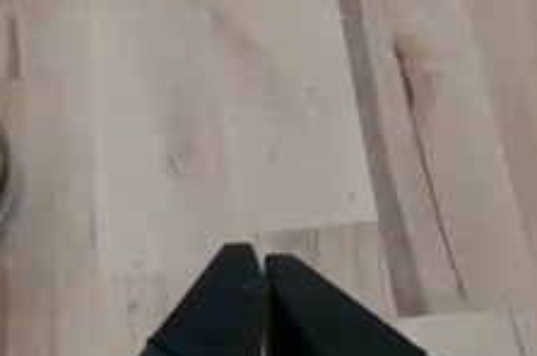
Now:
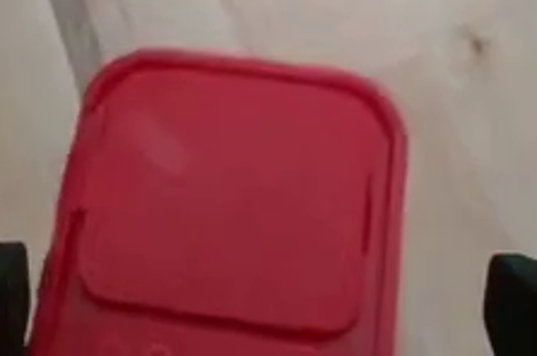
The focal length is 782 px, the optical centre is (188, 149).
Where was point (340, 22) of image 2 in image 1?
out of view
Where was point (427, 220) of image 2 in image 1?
out of view
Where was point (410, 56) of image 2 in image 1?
out of view
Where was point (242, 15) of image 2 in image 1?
out of view
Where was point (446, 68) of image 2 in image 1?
out of view
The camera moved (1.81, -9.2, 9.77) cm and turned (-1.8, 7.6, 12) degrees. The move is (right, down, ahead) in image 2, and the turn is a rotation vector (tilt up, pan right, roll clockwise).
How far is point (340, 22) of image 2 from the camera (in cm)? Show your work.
Match in image 1: out of view, so can't triangulate
Depth by eye ≈ 20.7 cm
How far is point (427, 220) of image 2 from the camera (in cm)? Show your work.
Match in image 1: out of view, so can't triangulate
Depth by eye ≈ 18.7 cm
